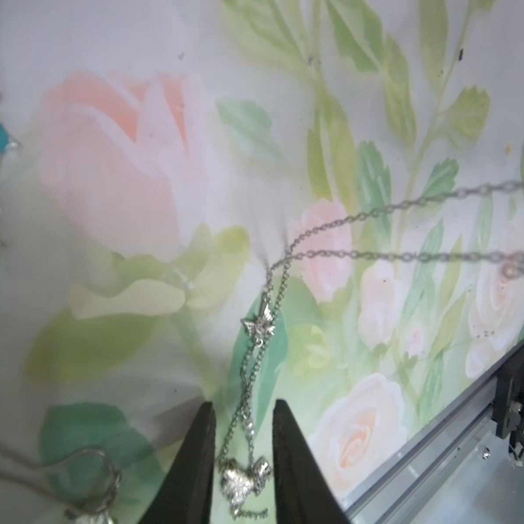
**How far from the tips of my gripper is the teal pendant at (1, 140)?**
95 millimetres

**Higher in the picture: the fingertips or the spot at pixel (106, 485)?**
the fingertips

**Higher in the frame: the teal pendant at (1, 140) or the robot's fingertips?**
the teal pendant at (1, 140)

